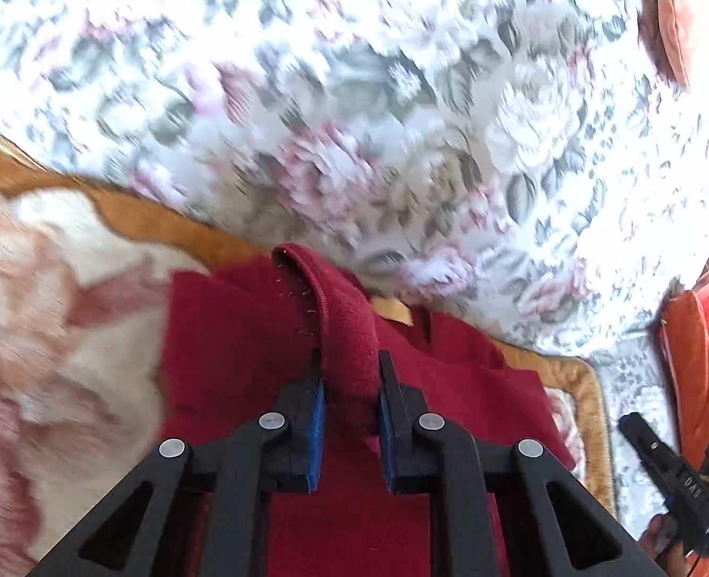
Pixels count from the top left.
Depth reading at pixel [102, 243]? Answer: ~7.8 in
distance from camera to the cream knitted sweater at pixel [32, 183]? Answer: Not found
Any dark red knit sweater in view? Answer: Yes
What's the camera depth reading for the tan neck label? Answer: ~12.4 in
